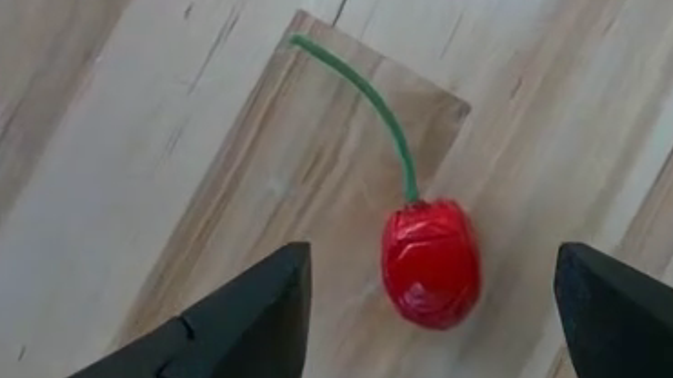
**Question:** If a divider were set up midway between the thin green stem seen at x=301, y=40 and the small red cherry seen at x=430, y=257, which compartment would the thin green stem seen at x=301, y=40 end up in, from the camera's view: right or left?
**Answer:** left

**Question:** In a horizontally flipped copy of this image, which side of the thin green stem seen at x=301, y=40 would the small red cherry seen at x=430, y=257 be on, right or left?
**Answer:** left

**Question:** Reading the photo row by row from the top, which of the small red cherry seen at x=430, y=257 or the thin green stem seen at x=301, y=40 would you reach first?
**Answer:** the thin green stem

**Question:** Measuring in pixels up from the bottom edge of the photo, is the small red cherry seen at x=430, y=257 at a greater height than the thin green stem seen at x=301, y=40?
**Answer:** no

